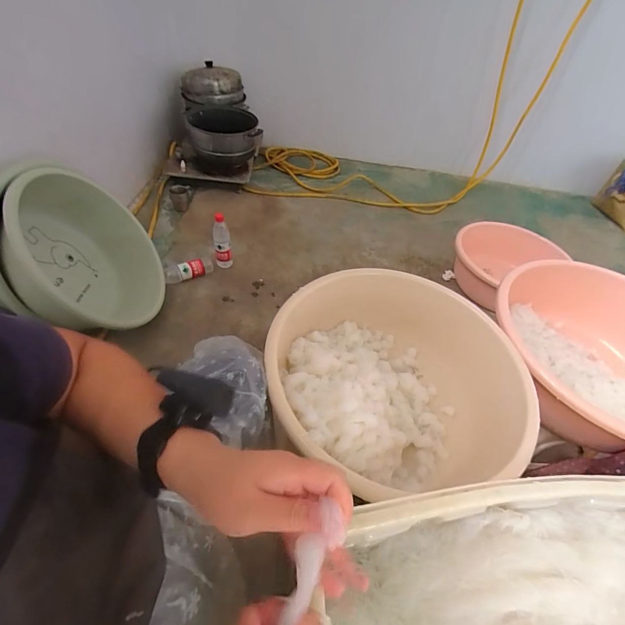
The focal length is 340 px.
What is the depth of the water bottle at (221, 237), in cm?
126.9
